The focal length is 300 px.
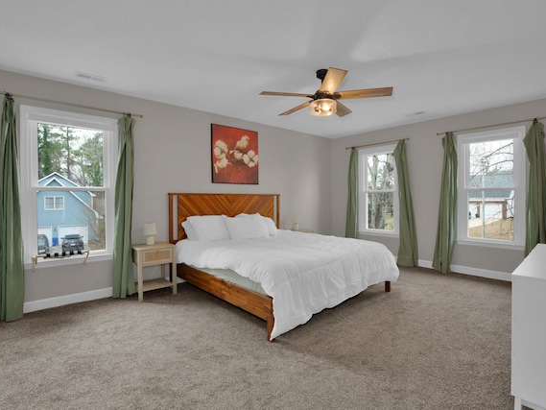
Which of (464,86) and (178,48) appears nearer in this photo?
(178,48)

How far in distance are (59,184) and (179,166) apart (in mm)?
1483

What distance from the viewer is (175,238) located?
4241mm

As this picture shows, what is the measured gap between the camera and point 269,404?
1783mm

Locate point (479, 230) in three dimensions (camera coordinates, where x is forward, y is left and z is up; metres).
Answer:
(4.79, -3.27, -0.41)

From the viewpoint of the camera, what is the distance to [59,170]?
3.47 m

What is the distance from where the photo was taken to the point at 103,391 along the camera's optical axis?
189 centimetres

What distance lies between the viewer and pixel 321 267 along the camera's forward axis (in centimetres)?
291

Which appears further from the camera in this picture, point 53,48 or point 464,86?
point 464,86

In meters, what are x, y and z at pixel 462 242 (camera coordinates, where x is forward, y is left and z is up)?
(4.89, -3.06, -0.61)

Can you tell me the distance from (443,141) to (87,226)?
5.42 metres

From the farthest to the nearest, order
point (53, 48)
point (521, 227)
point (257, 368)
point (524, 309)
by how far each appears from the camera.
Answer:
point (521, 227)
point (53, 48)
point (257, 368)
point (524, 309)

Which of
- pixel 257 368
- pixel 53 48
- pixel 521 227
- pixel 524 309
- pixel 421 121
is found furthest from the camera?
pixel 421 121

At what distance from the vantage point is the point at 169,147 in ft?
13.8

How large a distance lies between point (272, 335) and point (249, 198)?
2925 millimetres

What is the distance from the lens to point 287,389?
1.93m

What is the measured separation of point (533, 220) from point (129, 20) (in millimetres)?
5183

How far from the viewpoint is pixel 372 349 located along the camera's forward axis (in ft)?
7.94

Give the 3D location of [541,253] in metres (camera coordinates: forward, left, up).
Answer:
(2.29, -2.02, -0.36)

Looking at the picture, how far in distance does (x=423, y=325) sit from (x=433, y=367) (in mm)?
773

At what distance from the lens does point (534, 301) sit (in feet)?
5.32

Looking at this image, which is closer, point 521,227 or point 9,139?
point 9,139

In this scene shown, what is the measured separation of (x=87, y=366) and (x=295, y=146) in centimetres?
480
